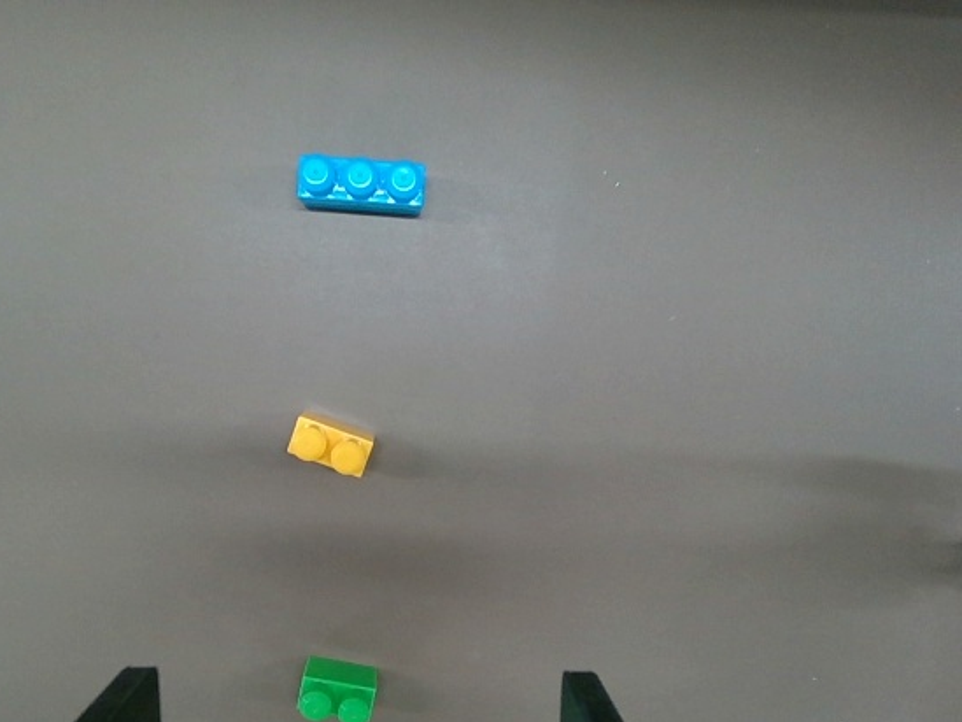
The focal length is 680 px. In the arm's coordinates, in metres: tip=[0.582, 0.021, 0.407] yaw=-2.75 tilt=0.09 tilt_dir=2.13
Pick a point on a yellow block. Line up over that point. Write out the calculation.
Yellow block: at (337, 445)
Going straight down, the gripper lands at: (387, 414)
Gap right in the picture ≈ -0.038 m
Gap up in the picture ≈ -0.016 m
Picture right, in the arm's axes = (cos(yaw), sin(yaw)) = (cos(-2.75), sin(-2.75)) = (-0.924, -0.382)
Picture up, in the arm's axes = (-sin(yaw), cos(yaw)) = (0.382, -0.924)
Move = gap right × picture right + gap up × picture up = -0.038 × (-0.924, -0.382) + (-0.016) × (0.382, -0.924) = (0.029, 0.029) m
Goal = tip + move = (0.582, 0.021) + (0.029, 0.029) = (0.611, 0.050) m
Length of the move = √(0.029² + 0.029²) = 0.041 m
Already lined up (within 0.02 m)? 0.041 ≥ 0.02, so no
